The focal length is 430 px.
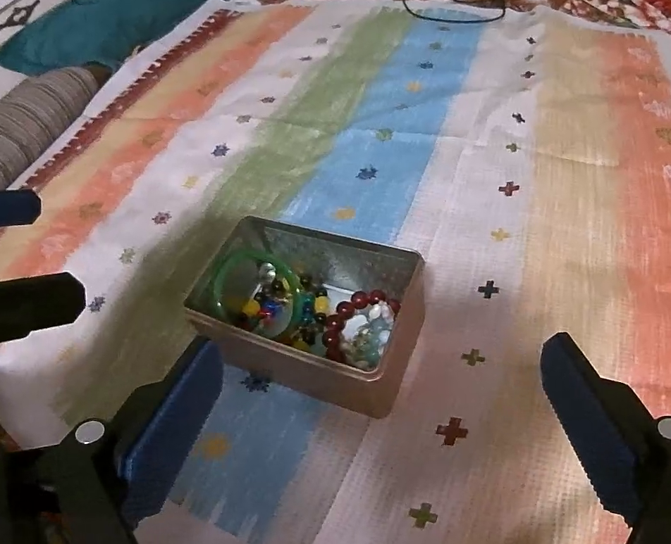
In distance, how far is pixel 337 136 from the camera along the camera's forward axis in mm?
470

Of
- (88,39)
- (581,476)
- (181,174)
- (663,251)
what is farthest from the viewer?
(88,39)

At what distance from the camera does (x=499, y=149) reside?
0.404 metres

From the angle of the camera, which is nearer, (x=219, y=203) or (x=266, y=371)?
(x=266, y=371)

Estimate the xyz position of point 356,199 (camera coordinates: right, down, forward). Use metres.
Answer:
(0.020, -0.068, 0.404)

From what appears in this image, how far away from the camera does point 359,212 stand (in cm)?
39.3

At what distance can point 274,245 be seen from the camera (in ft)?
1.094

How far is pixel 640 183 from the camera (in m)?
0.342

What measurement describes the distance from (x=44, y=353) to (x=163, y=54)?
65.2 cm

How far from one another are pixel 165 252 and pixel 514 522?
0.363 meters

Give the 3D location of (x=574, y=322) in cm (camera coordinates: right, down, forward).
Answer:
(17.2, 4.1, 28.1)

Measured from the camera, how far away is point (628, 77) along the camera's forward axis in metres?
0.454

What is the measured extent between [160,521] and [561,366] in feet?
0.862

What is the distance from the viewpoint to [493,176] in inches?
15.09

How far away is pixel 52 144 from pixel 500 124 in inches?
28.00

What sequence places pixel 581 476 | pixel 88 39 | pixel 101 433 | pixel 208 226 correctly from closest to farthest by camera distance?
1. pixel 101 433
2. pixel 581 476
3. pixel 208 226
4. pixel 88 39

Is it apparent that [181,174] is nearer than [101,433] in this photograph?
No

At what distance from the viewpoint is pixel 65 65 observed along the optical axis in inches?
26.87

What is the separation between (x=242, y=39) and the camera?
0.706m

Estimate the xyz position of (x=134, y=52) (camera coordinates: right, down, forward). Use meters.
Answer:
(-0.419, -0.422, 0.722)

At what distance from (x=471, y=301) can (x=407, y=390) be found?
0.276ft

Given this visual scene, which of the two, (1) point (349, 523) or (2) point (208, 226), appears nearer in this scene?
(1) point (349, 523)

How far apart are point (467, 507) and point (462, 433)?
0.050 metres
